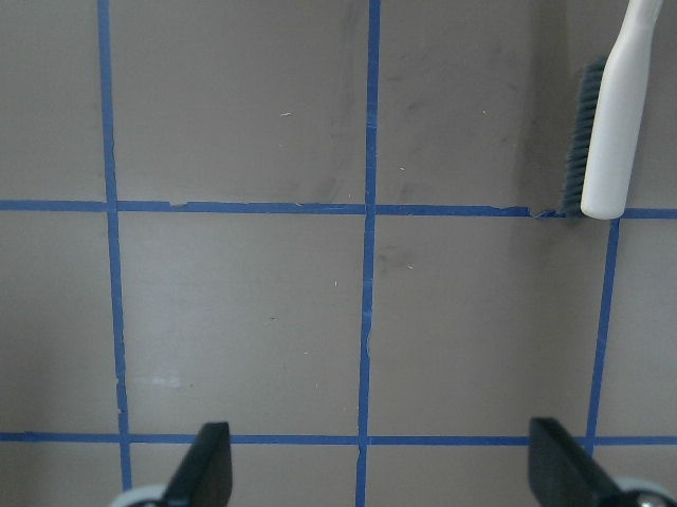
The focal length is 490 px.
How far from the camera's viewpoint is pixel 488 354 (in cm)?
49.6

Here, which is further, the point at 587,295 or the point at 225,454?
the point at 587,295

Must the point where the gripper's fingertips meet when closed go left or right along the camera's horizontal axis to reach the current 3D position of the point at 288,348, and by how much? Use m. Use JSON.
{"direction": "left", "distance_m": 0.064}

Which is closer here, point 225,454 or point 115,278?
point 225,454

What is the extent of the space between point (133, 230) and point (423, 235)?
27.8 centimetres

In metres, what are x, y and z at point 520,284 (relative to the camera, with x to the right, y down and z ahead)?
(0.179, 0.029, 0.485)

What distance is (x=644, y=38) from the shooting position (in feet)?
1.213

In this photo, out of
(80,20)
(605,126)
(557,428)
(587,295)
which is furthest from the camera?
(587,295)

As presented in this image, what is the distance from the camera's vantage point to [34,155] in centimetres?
45.7

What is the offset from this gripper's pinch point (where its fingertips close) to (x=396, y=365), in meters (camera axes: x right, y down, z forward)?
(0.045, 0.054, 0.337)

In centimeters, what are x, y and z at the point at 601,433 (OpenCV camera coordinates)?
(27.4, 18.7, 51.3)

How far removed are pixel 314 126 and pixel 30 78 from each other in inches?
10.34

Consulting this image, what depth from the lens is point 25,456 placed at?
1.670ft

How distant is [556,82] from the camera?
452 mm

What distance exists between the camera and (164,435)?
0.507 meters

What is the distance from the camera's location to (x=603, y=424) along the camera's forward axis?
1.678 feet

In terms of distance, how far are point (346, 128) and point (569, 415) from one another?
372 millimetres

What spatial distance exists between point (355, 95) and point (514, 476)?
425mm

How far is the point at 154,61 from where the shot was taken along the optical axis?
0.445 m

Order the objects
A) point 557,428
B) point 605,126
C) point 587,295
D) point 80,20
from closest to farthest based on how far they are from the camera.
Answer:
point 557,428 → point 605,126 → point 80,20 → point 587,295

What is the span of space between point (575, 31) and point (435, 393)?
1.214ft

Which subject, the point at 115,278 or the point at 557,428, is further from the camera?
the point at 115,278

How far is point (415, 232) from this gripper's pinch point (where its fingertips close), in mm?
329

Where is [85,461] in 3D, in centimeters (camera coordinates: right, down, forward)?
(-26.6, 21.5, 51.1)

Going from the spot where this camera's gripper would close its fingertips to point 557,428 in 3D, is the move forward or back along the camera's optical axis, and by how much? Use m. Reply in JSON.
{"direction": "back", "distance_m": 0.024}

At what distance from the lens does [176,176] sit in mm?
462

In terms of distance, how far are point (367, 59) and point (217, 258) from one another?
0.765 feet
